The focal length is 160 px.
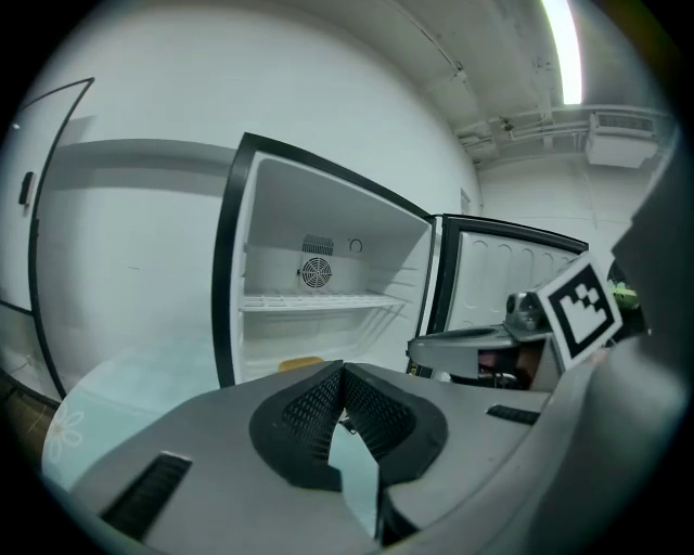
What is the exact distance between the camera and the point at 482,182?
1.918 m

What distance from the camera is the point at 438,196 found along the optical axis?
4.056 feet

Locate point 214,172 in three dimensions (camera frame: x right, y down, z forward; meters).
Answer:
(-0.570, -0.449, 0.515)

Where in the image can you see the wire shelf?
(315, 305)

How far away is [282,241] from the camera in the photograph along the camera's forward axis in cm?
37.4

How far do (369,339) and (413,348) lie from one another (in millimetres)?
366

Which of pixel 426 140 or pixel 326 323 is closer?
pixel 326 323

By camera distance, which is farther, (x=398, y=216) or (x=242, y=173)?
(x=398, y=216)

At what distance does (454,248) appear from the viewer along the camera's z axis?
12.22 inches

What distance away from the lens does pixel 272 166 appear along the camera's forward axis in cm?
17.1

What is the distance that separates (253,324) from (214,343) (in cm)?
21.7

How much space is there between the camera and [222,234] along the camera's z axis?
0.148 m

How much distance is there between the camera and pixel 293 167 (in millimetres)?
179

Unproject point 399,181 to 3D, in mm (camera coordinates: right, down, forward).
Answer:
(340, -620, 944)

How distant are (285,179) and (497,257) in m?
0.423

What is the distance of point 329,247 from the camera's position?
44.5 centimetres

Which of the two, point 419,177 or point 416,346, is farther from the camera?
point 419,177

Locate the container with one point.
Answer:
[300, 363]

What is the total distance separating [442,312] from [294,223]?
402 millimetres
